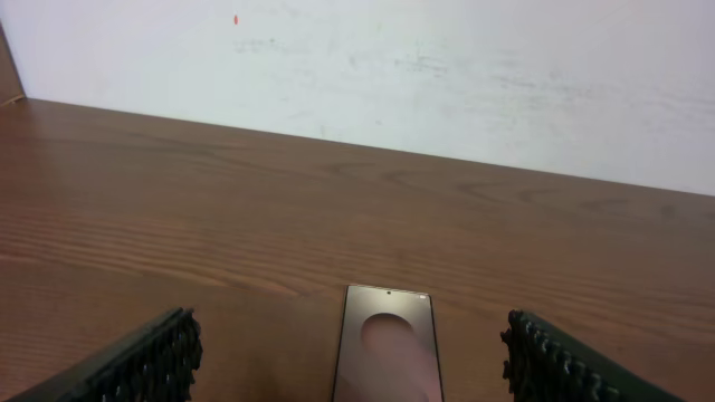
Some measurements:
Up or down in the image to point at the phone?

down

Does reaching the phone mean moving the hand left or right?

right

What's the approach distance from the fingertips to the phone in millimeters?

125 millimeters

